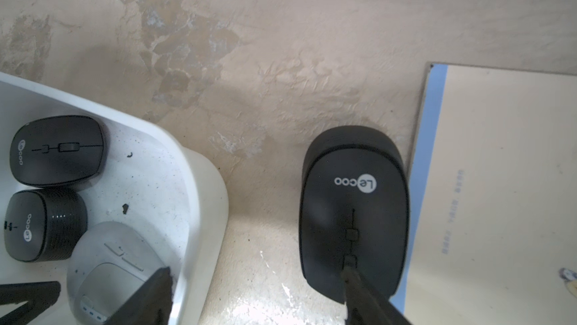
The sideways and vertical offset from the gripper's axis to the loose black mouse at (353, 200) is 5.1 cm right and 1.3 cm up.
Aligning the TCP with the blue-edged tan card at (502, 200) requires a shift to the right.
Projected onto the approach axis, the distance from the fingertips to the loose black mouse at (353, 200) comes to 3.7 cm.
